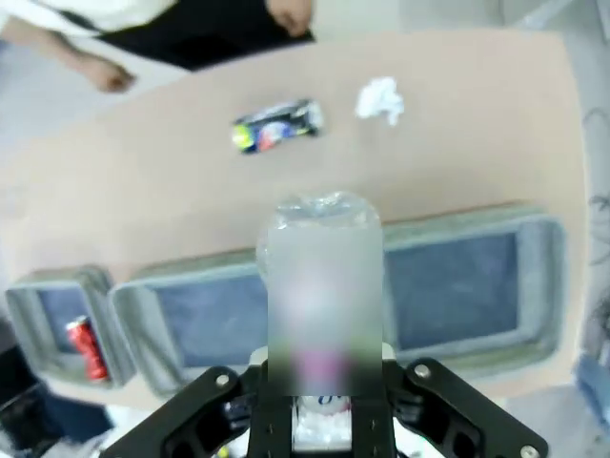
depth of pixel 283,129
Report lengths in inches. 16.6 in.
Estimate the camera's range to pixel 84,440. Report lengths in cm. 133.8 cm.
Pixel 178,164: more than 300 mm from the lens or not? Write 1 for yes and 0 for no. 1
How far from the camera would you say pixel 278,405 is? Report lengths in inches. 3.7 in.
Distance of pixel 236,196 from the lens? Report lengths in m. 0.498 m.
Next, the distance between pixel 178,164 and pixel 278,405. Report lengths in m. 0.473 m.
